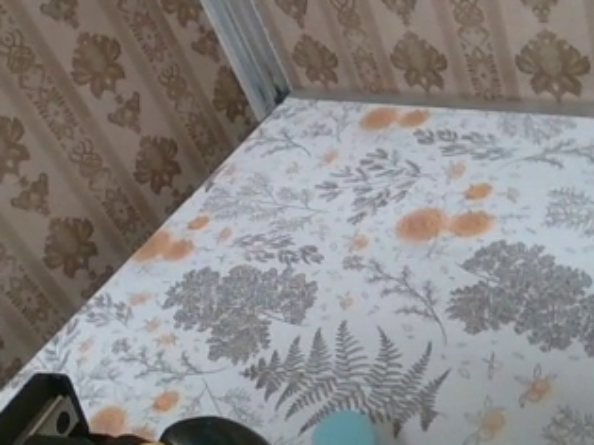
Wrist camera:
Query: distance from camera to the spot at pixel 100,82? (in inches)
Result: Around 30.4 in
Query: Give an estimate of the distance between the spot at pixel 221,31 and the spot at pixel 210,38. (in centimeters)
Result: Around 1.6 cm
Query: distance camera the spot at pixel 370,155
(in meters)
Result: Around 0.724 m
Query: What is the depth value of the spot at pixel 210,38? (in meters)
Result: Around 0.872 m
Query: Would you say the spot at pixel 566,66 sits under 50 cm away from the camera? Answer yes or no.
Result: No
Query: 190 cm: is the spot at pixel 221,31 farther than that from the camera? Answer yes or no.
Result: No
